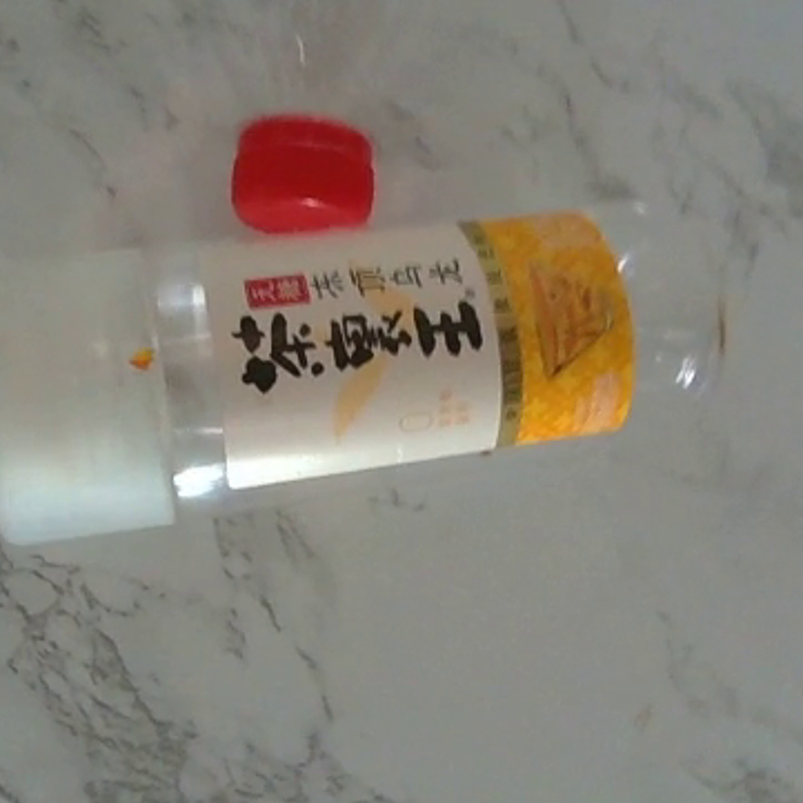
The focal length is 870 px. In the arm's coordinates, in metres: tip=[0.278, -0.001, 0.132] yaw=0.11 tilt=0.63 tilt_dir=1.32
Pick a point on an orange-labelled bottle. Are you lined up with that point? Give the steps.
Orange-labelled bottle: at (343, 372)
Spot straight below the gripper: (248, 529)
Offset right in the image ≈ 0.011 m
Offset up in the image ≈ 0.035 m
Image right, in the arm's axes = (cos(yaw), sin(yaw)) = (cos(0.11), sin(0.11)) = (0.994, 0.110)
Image up, in the arm's axes = (-sin(yaw), cos(yaw)) = (-0.110, 0.994)
Move = offset right × image right + offset up × image up = 0.011 × (0.994, 0.110) + 0.035 × (-0.110, 0.994) = (0.007, 0.036) m
Target = tip + move = (0.278, -0.001) + (0.007, 0.036) = (0.285, 0.035) m
Length of the move = √(0.007² + 0.036²) = 0.037 m
Lined up (within 0.02 m)? 0.037 ≥ 0.02, so no
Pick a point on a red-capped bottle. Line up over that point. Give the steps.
Red-capped bottle: at (305, 174)
Spot straight below the gripper: (248, 529)
Offset right in the image ≈ 0.007 m
Offset up in the image ≈ 0.080 m
Image right, in the arm's axes = (cos(yaw), sin(yaw)) = (cos(0.11), sin(0.11)) = (0.994, 0.110)
Image up, in the arm's axes = (-sin(yaw), cos(yaw)) = (-0.110, 0.994)
Move = offset right × image right + offset up × image up = 0.007 × (0.994, 0.110) + 0.080 × (-0.110, 0.994) = (-0.002, 0.080) m
Target = tip + move = (0.278, -0.001) + (-0.002, 0.080) = (0.276, 0.079) m
Length of the move = √((-0.002)² + 0.080²) = 0.080 m
Lined up before the move (within 0.02 m)? 0.080 ≥ 0.02, so no
